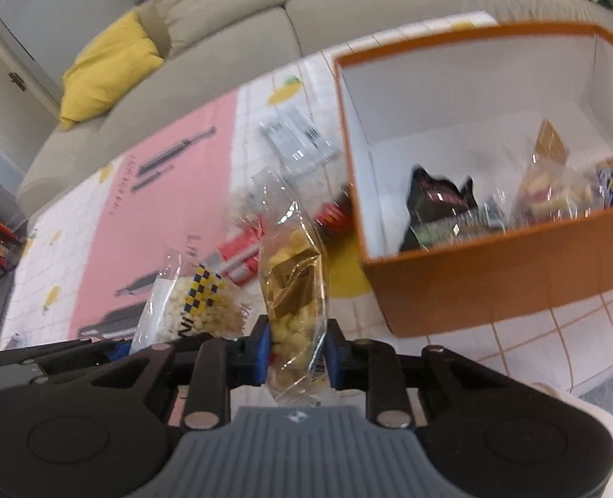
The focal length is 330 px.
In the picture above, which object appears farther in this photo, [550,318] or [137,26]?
[137,26]

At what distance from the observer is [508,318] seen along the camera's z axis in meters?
0.19

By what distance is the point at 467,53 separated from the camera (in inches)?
8.91

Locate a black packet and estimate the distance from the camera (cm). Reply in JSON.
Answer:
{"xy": [440, 203], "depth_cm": 22.8}

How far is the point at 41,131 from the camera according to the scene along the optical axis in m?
1.98

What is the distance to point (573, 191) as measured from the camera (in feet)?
0.53

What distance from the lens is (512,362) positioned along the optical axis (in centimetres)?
18.0

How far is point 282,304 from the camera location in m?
0.13

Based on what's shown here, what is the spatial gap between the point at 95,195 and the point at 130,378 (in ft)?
2.08

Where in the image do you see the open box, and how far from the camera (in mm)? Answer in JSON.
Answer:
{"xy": [501, 268], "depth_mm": 136}

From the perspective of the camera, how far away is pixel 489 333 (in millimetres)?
196

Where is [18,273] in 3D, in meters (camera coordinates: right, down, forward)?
(-0.725, 0.064, 0.586)

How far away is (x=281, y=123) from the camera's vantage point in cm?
39.7

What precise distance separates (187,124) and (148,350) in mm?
550

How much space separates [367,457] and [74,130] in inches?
47.28

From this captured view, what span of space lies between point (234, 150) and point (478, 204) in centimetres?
31.5

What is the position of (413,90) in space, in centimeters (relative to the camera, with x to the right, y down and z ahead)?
(9.9, -14.6, 26.6)

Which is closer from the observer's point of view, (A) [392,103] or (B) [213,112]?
(A) [392,103]
